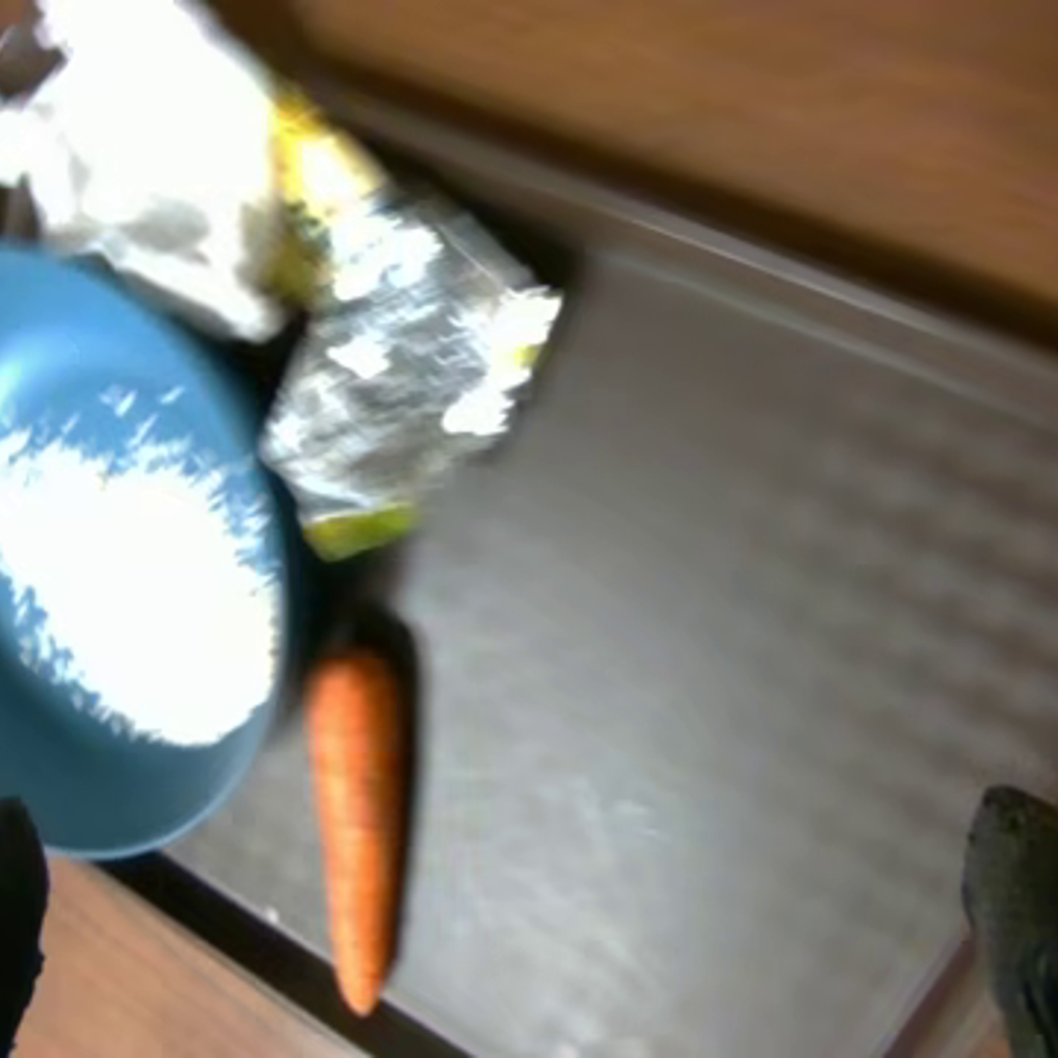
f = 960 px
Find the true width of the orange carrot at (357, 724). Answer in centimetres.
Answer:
roughly 2.6 cm
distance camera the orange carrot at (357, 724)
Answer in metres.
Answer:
roughly 0.303 m
